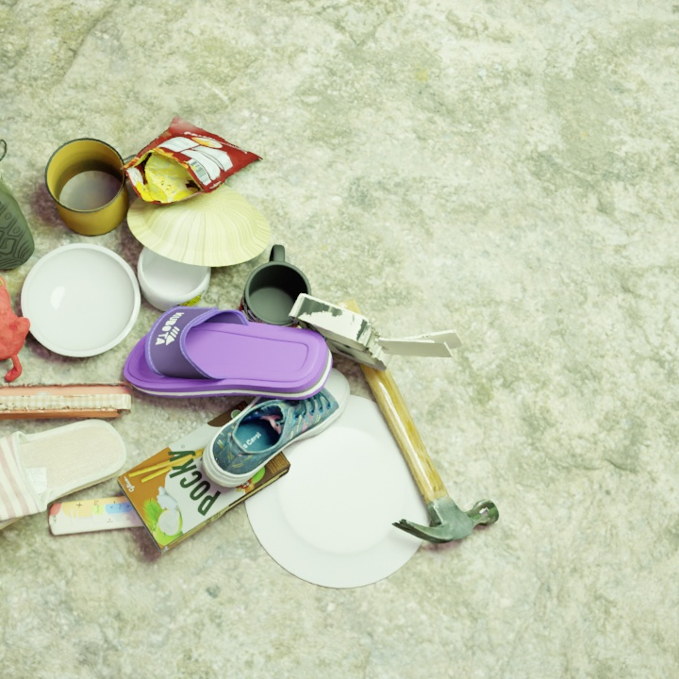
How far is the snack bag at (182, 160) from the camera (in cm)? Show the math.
Edge pixels: (122, 168), (259, 157)
Physical span across the line of sight: about 17.7 cm
Span in pixels = sqrt((259 - 122)^2 + (168 - 157)^2) = 137 px
Focal length: about 870 px
Distance from the camera = focal length * physical span / span in pixels = 870 * 17.7 / 137 = 112.4 cm
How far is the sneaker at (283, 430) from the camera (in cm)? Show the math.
Edge pixels: (203, 472), (345, 378)
Physical span across the line of sight: about 20.5 cm
Span in pixels = sqrt((345 - 203)^2 + (472 - 378)^2) = 170 px
Distance from the camera = focal length * physical span / span in pixels = 870 * 20.5 / 170 = 104.9 cm
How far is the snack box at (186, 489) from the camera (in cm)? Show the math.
Edge pixels: (152, 540), (284, 455)
Physical span across the line of sight: about 19.1 cm
Span in pixels = sqrt((284 - 152)^2 + (540 - 455)^2) = 157 px
Distance from the camera = focal length * physical span / span in pixels = 870 * 19.1 / 157 = 105.8 cm
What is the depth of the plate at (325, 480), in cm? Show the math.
Edge pixels: (262, 547), (393, 437)
Physical span across the line of sight: about 21.4 cm
Span in pixels = sqrt((393 - 262)^2 + (547 - 437)^2) = 171 px
Distance from the camera = focal length * physical span / span in pixels = 870 * 21.4 / 171 = 108.9 cm
